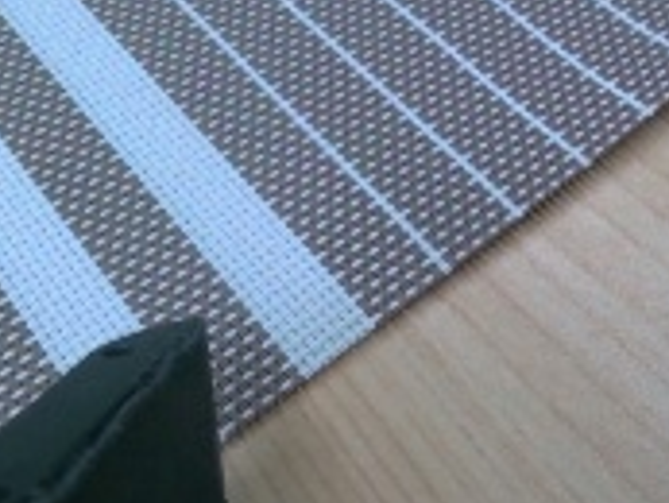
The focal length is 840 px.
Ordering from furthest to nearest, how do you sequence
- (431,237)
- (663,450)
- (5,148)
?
(5,148) > (431,237) > (663,450)

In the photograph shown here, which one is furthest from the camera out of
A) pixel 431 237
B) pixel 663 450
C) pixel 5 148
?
pixel 5 148

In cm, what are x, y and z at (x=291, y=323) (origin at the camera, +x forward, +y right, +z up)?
(11.7, -0.5, -1.0)

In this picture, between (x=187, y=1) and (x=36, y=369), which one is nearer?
(x=36, y=369)

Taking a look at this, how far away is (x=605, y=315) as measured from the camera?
0.111m

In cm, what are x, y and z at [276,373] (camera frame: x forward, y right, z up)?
(11.3, -0.7, -1.6)

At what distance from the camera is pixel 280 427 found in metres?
0.110

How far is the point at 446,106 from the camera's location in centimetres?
13.3

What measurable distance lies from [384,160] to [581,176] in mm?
30

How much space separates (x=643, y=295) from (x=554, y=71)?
0.139 feet

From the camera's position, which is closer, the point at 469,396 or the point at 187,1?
the point at 469,396

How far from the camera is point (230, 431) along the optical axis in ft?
0.367

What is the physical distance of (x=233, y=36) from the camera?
5.80 inches

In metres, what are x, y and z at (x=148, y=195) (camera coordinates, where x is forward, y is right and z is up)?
(0.131, -0.026, 0.008)

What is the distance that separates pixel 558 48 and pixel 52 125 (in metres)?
0.081

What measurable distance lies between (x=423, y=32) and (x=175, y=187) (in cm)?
4.8

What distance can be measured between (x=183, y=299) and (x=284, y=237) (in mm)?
16

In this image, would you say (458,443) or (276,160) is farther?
(276,160)

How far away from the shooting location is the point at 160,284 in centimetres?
12.3

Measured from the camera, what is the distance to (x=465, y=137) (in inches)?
5.08

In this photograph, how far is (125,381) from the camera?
3.07 inches

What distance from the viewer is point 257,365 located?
0.374ft
